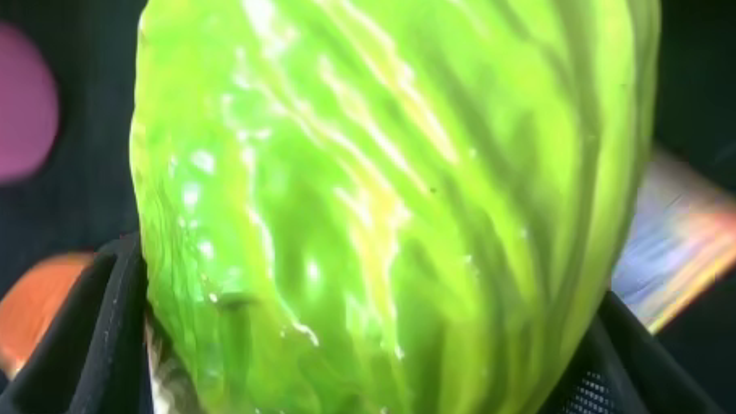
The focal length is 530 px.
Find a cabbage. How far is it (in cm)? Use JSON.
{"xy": [389, 147], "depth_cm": 6.9}
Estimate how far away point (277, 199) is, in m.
0.074
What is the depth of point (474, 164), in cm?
6.8
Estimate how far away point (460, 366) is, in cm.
7.4
